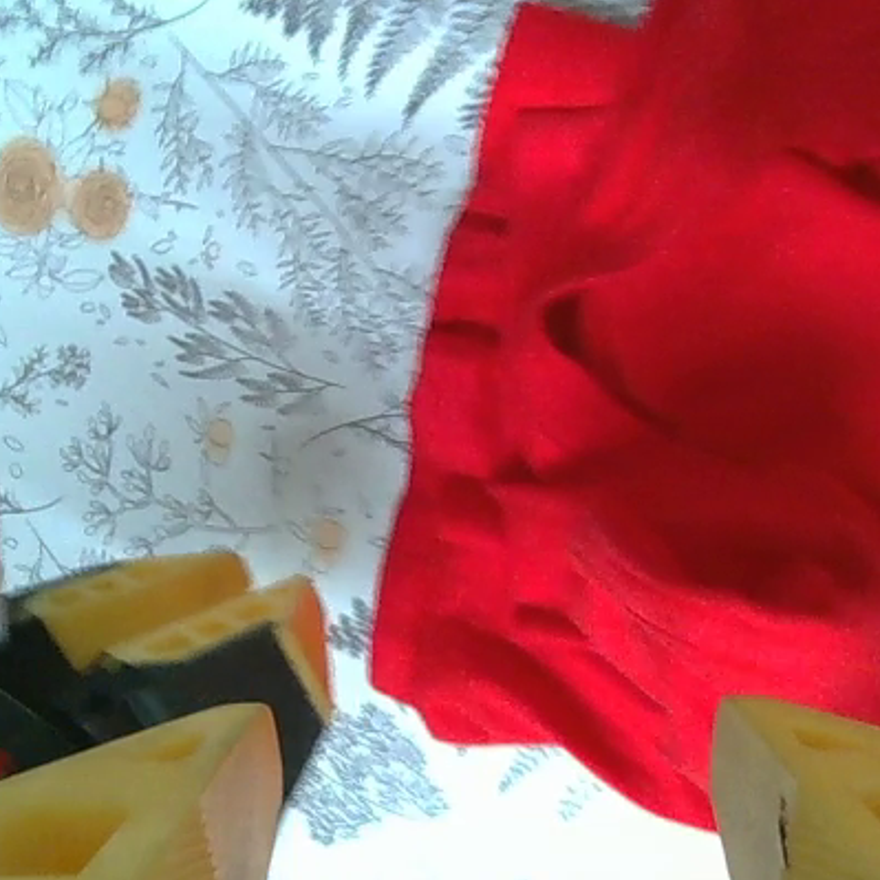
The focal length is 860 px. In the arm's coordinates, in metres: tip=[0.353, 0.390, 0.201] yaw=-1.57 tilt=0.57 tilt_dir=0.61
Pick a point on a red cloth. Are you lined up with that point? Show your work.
Red cloth: pixel (799, 395)
Going straight down, the gripper lands at: (691, 535)
Offset right in the image: about 0.032 m
Offset up in the image: about 0.041 m
Image right, in the arm's axes = (cos(yaw), sin(yaw)) = (cos(-1.57), sin(-1.57)) = (0.001, -1.000)
Image up, in the arm's axes = (-sin(yaw), cos(yaw)) = (1.000, 0.001)
Move = offset right * image right + offset up * image up = 0.032 * (0.001, -1.000) + 0.041 * (1.000, 0.001) = (0.041, -0.032) m
Target = tip + move = (0.353, 0.390) + (0.041, -0.032) = (0.394, 0.358) m
Distance to move = sqrt(0.041^2 + (-0.032)^2) = 0.052 m
Lined up (within 0.02 m)? 0.052 >= 0.02, so no
